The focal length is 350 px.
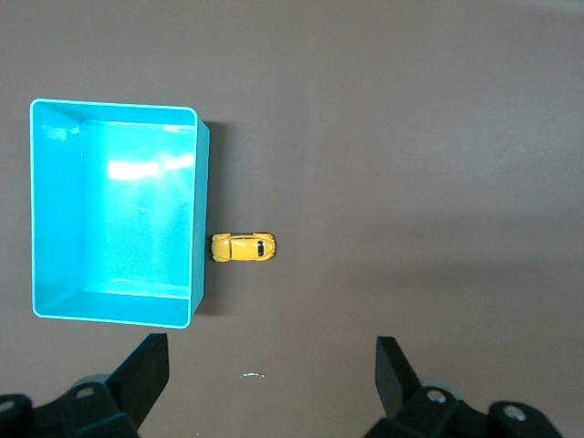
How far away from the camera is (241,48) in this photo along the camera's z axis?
57.4 centimetres

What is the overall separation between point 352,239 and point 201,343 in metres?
0.326

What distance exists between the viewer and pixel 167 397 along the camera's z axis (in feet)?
2.106

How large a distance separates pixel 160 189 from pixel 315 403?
470 millimetres

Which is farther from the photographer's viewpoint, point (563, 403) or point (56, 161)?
point (563, 403)

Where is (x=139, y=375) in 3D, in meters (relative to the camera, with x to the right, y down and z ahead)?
(-0.054, 0.053, 0.121)

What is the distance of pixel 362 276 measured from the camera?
2.000ft

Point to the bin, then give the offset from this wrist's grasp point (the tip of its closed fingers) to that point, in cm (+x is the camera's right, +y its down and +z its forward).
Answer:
[55,201], offset (-36.5, -9.6, 38.5)

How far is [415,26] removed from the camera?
1.850ft

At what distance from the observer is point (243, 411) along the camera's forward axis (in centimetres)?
64.1

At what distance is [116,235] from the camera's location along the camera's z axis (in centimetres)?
61.3

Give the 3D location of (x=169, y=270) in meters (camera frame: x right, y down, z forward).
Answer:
(-0.220, 0.083, 0.618)

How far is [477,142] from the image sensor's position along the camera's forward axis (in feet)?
1.906

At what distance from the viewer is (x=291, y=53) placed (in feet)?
1.880

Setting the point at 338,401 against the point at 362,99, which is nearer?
the point at 362,99

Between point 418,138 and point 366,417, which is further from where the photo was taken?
point 366,417

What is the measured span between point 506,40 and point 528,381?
0.583 metres

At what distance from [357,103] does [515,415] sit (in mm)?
546
